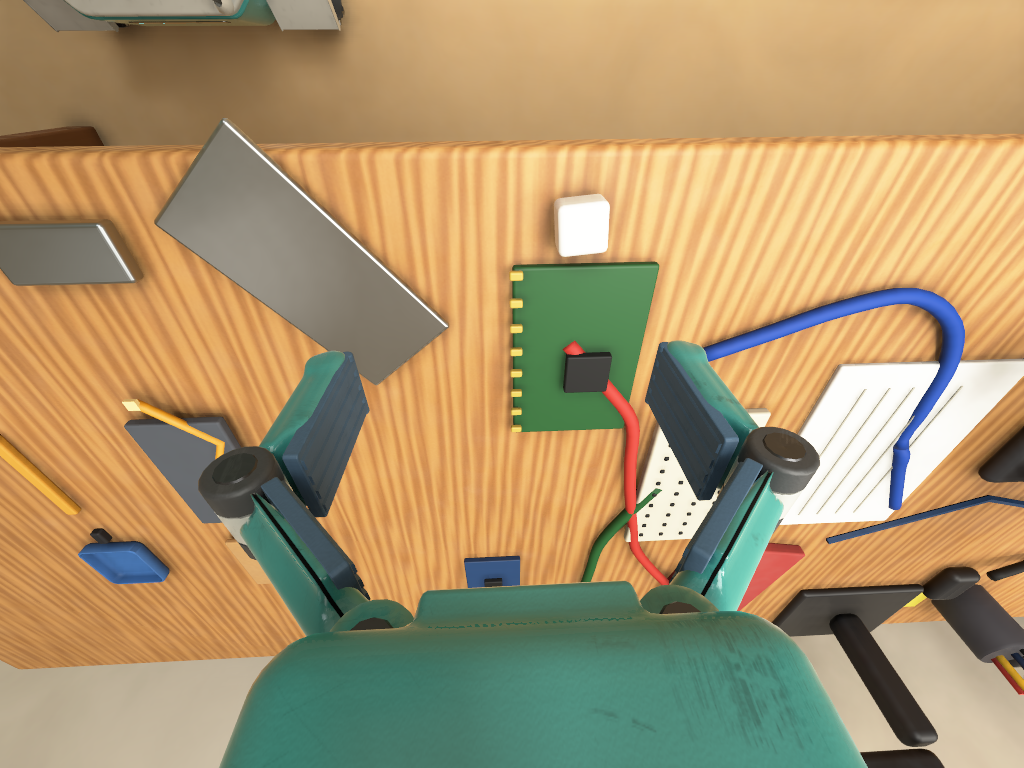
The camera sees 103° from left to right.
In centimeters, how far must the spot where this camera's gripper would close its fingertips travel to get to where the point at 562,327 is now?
26.3

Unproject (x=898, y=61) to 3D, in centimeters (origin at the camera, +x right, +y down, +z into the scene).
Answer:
(85.5, -71.3, 89.9)

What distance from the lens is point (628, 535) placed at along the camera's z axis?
61.2 cm

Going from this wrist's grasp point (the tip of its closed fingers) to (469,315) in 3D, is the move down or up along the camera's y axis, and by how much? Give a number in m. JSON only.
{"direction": "up", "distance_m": 0.062}

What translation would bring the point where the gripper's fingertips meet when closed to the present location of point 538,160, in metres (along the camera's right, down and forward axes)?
(0.021, -0.167, 0.174)

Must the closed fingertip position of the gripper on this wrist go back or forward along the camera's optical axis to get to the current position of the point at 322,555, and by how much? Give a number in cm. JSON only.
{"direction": "back", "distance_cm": 6.3}

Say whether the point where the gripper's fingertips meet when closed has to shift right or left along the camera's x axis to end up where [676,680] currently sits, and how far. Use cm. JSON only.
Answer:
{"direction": "right", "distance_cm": 2.0}

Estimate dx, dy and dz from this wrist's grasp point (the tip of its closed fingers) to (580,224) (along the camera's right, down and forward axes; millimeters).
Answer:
(54, -119, 175)

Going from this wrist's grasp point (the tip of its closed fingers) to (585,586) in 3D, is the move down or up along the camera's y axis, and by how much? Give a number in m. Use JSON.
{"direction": "down", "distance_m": 0.033}

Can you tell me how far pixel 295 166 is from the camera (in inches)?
12.01

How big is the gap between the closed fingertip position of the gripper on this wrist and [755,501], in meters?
0.079

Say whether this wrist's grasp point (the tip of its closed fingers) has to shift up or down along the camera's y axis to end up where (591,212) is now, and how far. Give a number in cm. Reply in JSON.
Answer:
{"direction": "up", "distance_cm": 12.6}

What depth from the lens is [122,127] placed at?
909 mm

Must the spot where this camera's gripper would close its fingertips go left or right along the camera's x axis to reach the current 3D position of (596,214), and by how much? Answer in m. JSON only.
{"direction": "right", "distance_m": 0.065}

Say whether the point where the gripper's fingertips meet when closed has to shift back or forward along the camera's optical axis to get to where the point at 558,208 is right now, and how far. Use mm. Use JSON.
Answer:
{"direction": "forward", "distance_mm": 172}

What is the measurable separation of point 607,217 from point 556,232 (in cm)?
4.1

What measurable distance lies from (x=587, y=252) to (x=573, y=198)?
42mm

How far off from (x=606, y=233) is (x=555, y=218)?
0.042 metres

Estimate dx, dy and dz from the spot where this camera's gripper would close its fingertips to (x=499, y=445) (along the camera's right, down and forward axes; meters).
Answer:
(-0.014, 0.078, 0.363)

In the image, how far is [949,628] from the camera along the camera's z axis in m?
1.357
